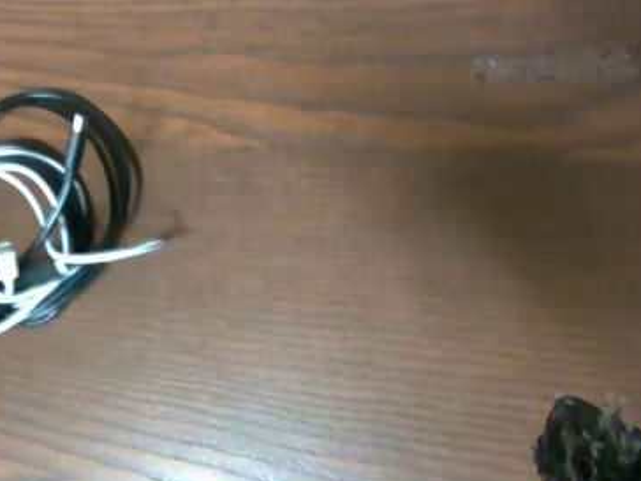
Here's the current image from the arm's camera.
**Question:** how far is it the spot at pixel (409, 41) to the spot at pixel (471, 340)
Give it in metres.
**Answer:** approx. 0.150 metres

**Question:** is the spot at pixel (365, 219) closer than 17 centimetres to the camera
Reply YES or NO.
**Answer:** NO

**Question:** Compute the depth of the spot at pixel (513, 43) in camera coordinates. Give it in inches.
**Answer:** approx. 11.5 inches

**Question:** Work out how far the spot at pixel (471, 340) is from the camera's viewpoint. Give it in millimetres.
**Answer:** approx. 267 millimetres

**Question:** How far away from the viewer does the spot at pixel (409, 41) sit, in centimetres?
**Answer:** approx. 29.8 centimetres

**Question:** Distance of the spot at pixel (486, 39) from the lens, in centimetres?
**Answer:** approx. 29.4 centimetres

